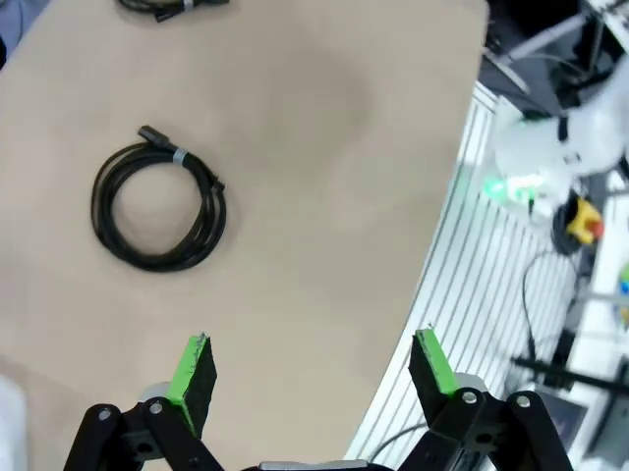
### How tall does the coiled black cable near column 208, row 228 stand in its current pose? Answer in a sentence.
It stands 0.7 inches high.

